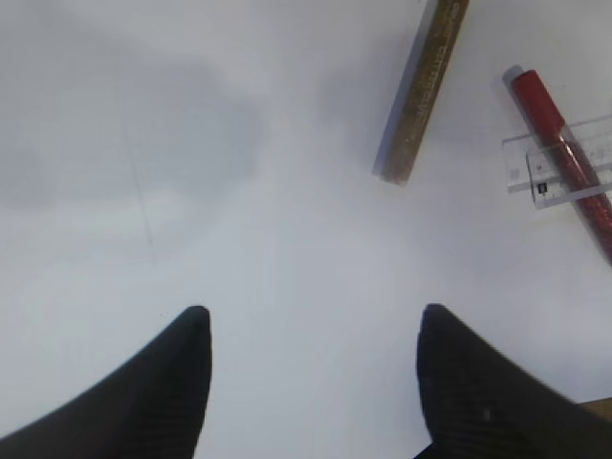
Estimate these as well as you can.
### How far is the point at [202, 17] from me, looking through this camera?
approx. 220 mm

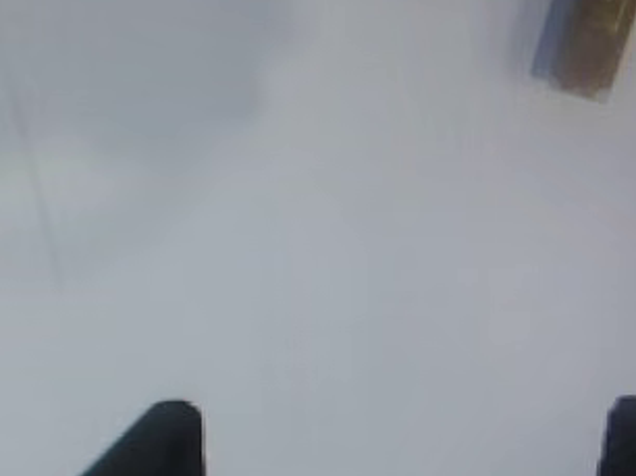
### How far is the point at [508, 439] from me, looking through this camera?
approx. 252 mm

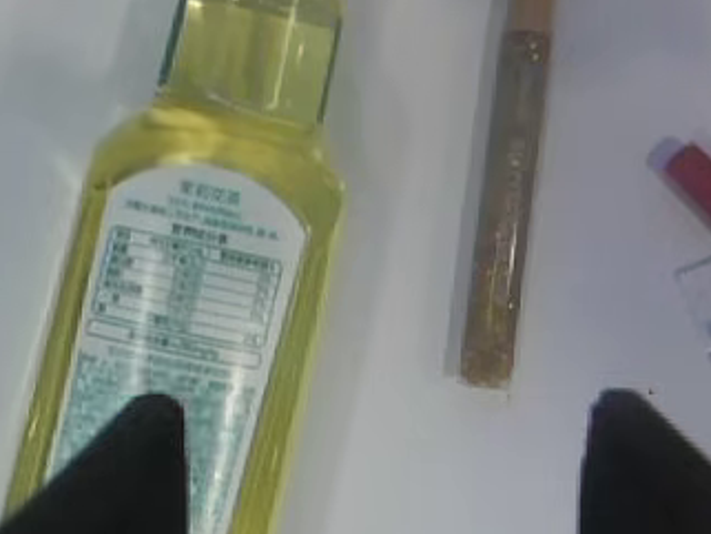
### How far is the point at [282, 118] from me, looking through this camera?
approx. 252 mm

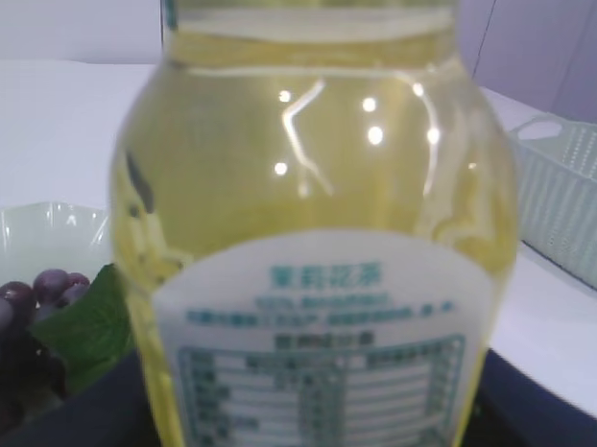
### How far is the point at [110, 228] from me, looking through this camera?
approx. 339 mm

